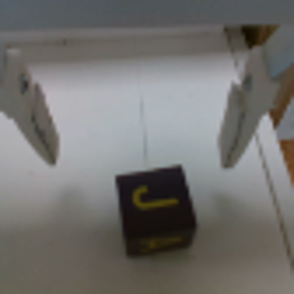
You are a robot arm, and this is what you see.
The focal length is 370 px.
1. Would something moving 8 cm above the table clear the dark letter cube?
Yes.
